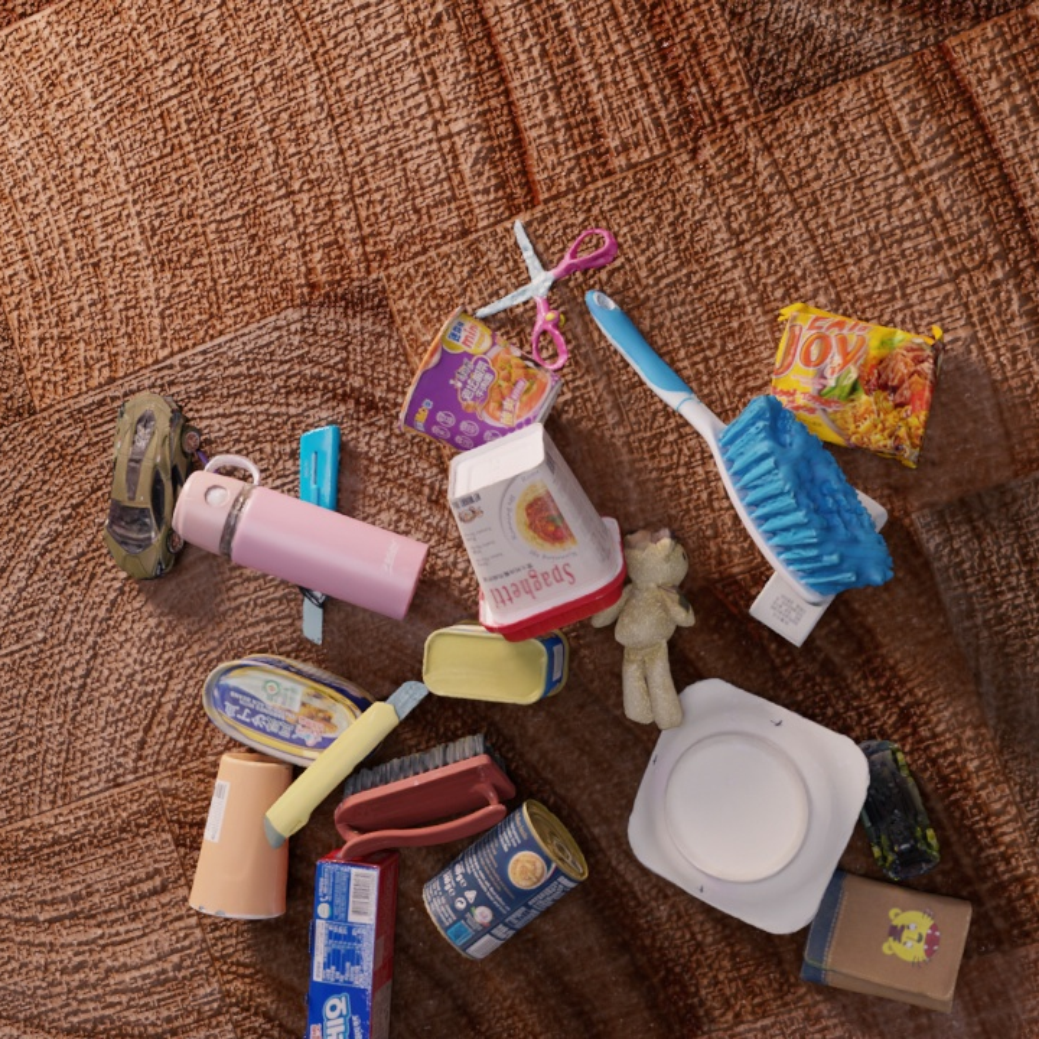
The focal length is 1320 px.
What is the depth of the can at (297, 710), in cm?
108.7
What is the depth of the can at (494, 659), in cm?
103.6
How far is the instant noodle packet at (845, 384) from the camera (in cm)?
100.3
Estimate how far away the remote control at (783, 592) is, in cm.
101.6
